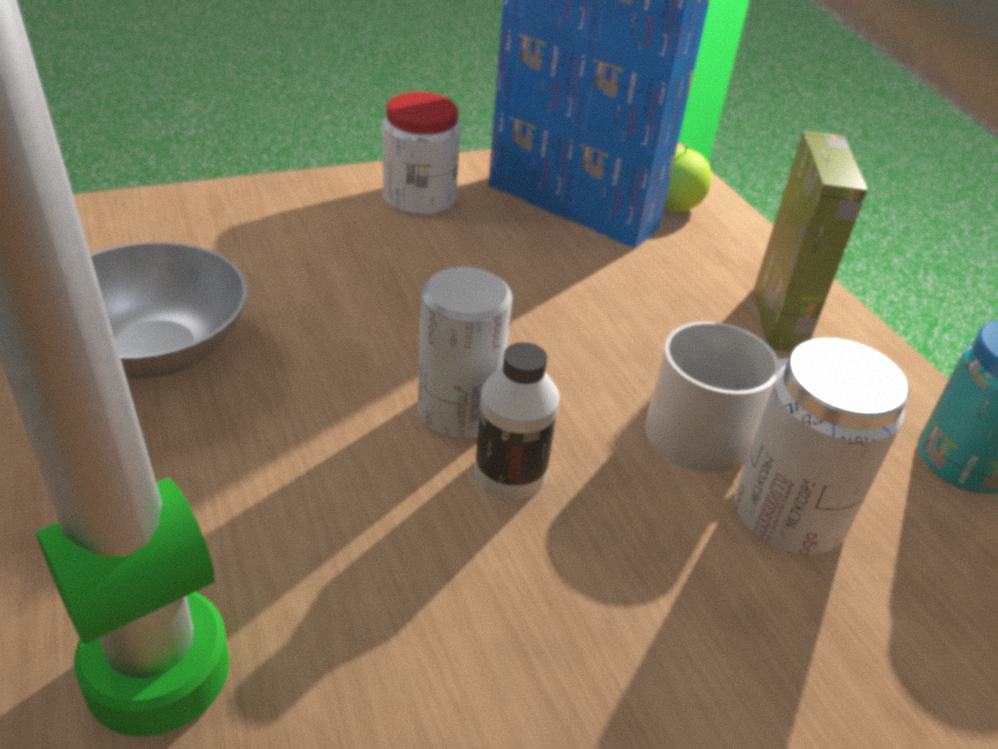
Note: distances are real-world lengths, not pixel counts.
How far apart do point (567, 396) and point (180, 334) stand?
334 millimetres

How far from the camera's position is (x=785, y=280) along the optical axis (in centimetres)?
81.3

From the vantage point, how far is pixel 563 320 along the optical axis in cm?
85.5

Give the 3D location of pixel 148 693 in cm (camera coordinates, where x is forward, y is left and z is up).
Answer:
(50.1, 19.1, -17.4)

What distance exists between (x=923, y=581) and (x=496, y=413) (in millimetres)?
325

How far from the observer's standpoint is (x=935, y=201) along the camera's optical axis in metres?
2.92

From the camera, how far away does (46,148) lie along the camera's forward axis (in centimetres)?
36.5

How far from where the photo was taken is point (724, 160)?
3.02 m

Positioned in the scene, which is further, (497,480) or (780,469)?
(497,480)

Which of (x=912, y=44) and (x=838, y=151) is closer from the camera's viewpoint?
(x=912, y=44)

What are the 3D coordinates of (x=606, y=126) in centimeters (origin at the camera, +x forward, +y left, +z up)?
(90.8, -10.6, 24.4)

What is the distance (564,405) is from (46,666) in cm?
41.7

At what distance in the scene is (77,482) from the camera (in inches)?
16.69

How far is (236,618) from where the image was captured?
22.92 inches

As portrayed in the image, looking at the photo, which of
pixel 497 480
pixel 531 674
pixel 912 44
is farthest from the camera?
pixel 497 480

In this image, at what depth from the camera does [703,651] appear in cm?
59.2

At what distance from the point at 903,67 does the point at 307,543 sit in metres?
0.54
